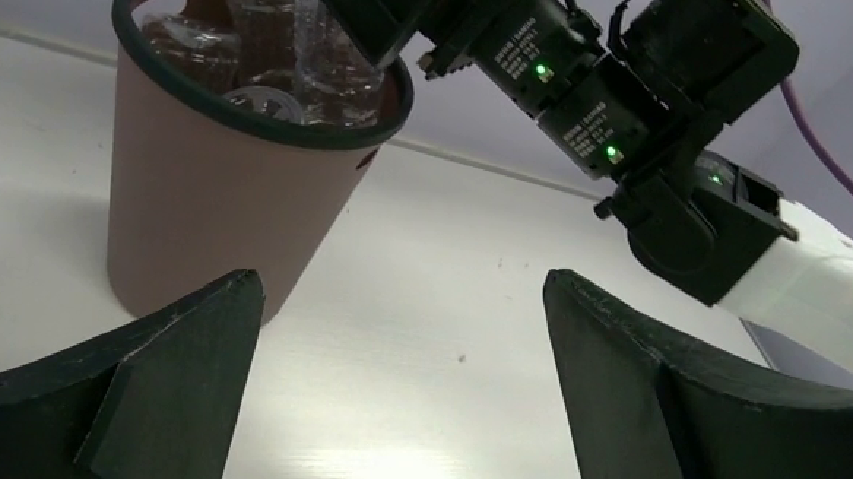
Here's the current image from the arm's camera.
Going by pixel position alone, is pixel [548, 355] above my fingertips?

no

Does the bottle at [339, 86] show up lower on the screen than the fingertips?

no

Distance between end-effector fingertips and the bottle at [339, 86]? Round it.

10 in

